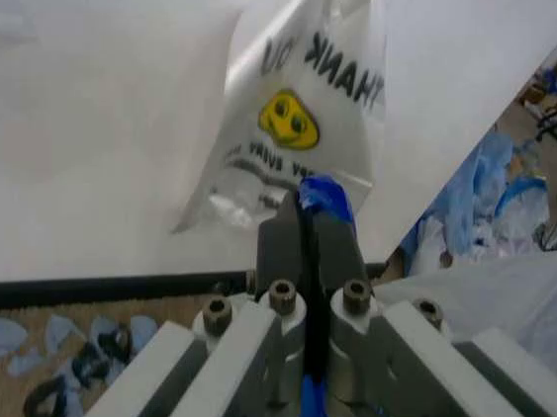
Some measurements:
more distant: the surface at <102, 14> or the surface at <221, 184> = The surface at <221, 184>.
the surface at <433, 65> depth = 537 millimetres.
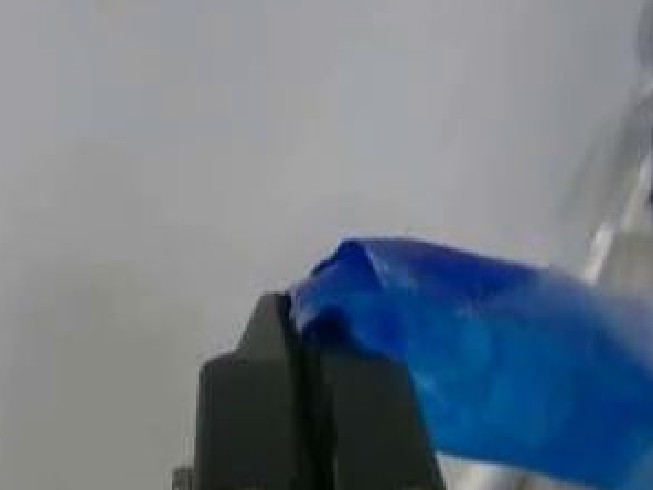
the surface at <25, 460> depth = 359 millimetres.
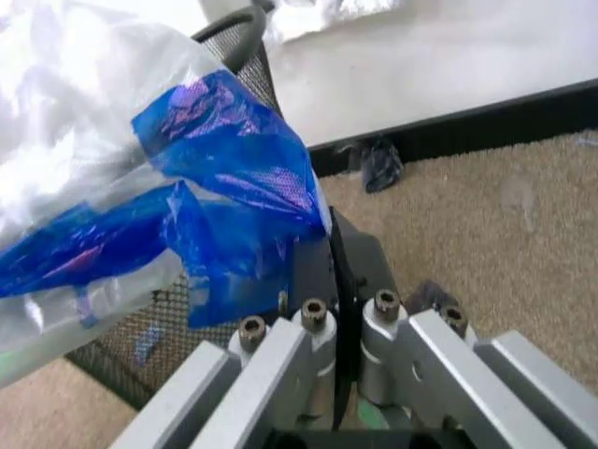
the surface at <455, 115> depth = 425 millimetres.
